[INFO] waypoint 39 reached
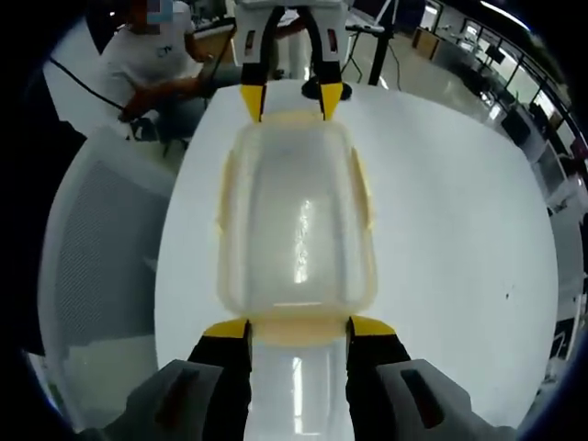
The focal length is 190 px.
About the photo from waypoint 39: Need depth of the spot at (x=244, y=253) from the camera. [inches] 7.4
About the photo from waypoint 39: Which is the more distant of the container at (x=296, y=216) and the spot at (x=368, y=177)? spot at (x=368, y=177)
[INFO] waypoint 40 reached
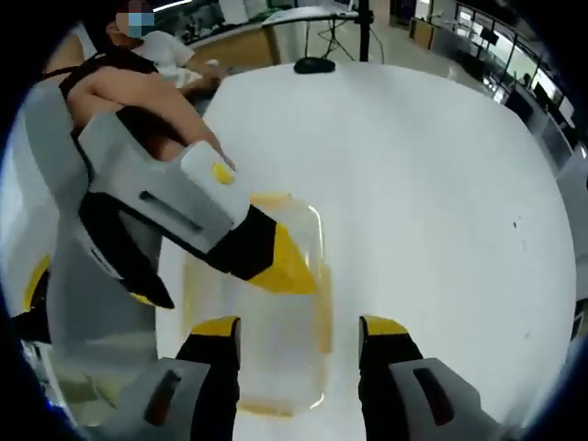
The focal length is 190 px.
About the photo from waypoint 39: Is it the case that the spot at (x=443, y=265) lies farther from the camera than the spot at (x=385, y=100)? Nope
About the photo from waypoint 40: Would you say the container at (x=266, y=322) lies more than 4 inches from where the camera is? Yep
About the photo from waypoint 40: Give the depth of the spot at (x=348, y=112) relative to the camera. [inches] 11.4
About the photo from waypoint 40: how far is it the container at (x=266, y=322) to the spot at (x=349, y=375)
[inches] 4.4
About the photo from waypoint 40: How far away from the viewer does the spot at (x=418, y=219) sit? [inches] 8.3
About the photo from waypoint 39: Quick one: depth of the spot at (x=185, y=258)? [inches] 8.9
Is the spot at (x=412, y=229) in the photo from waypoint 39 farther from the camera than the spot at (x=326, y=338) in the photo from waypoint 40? Yep
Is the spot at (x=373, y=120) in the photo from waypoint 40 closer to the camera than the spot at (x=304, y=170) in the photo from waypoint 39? Nope
